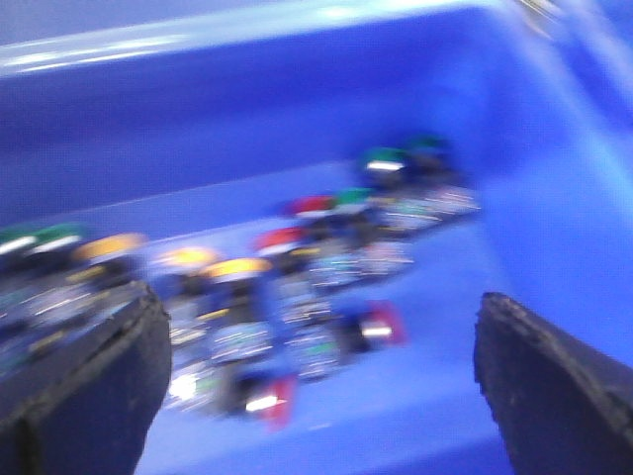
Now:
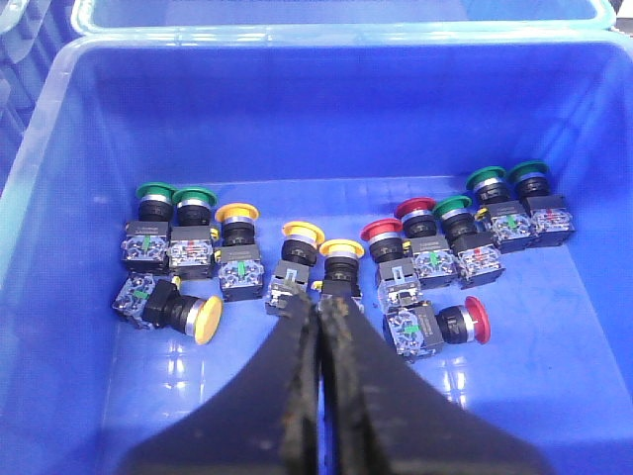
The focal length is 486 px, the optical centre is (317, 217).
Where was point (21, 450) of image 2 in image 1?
out of view
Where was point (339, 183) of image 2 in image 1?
[232, 187]
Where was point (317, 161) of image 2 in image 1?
[200, 170]
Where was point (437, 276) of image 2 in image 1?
[344, 283]
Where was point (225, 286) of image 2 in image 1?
hidden
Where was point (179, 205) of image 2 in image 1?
[40, 248]
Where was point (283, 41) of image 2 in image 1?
[113, 50]
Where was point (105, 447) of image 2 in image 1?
out of view
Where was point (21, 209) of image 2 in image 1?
out of view
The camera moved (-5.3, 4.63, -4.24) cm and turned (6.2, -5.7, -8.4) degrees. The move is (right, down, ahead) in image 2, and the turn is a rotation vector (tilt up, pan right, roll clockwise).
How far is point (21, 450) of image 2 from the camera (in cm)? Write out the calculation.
In image 1: out of view, so can't triangulate
Estimated depth: about 24.6 cm
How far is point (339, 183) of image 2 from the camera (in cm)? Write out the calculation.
In image 1: (232, 187)
Lens distortion: small
Without the rotation = (232, 187) rotated by (-6.2, 5.7, 8.4) degrees = (283, 231)
Disparity in x = 283 - 339 = -56 px
Pixels from centre = 283 - 317 = -34 px
Depth = (focal length * move right - pixels from centre * move ahead) / disparity = (486 * (-5.3) - (-34) * (-4.24)) / (-56) = (-2575.8 - 144.16) / (-56) = -2719.96 / (-56) = 48.6 cm
